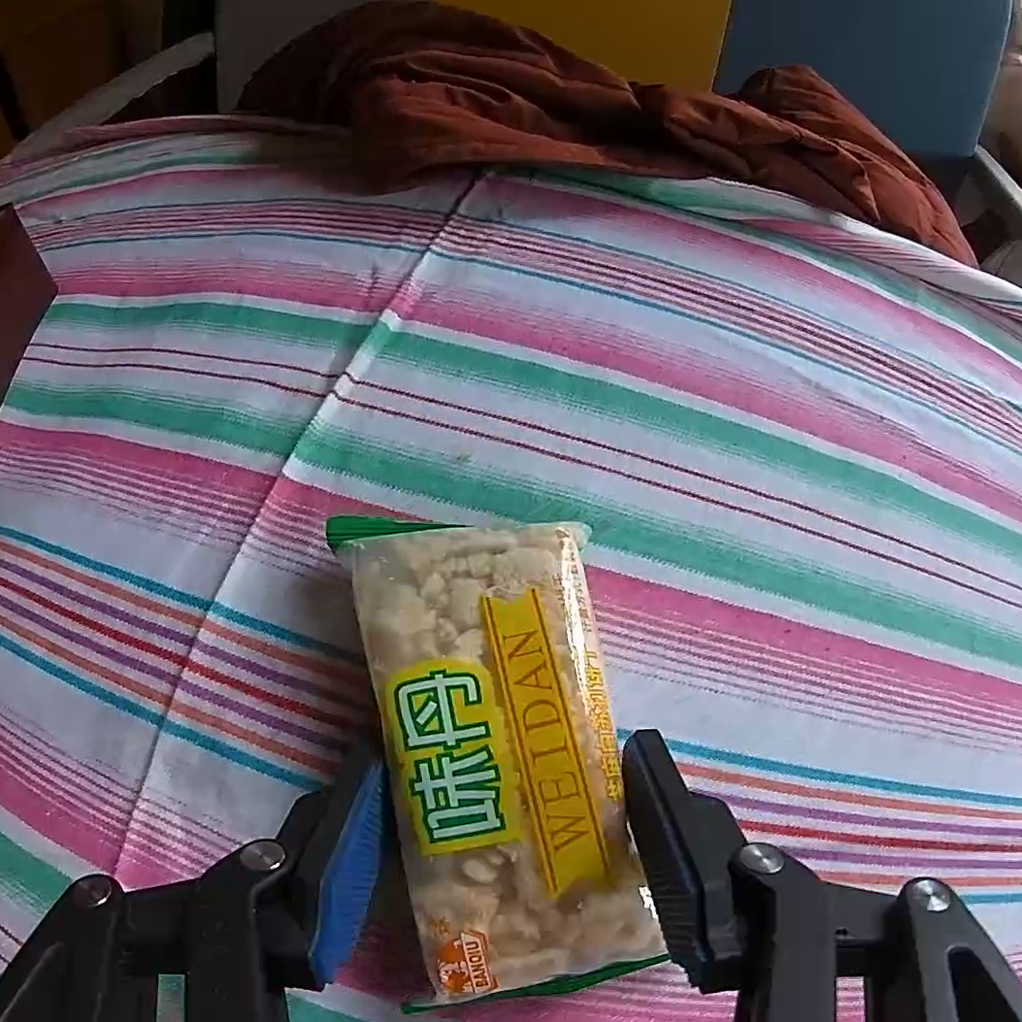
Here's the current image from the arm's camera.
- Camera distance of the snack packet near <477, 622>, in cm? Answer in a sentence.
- In camera coordinates, the snack packet near <477, 622> has a depth of 11.7 centimeters.
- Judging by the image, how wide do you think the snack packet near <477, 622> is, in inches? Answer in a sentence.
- The real-world width of the snack packet near <477, 622> is close to 1.7 inches.
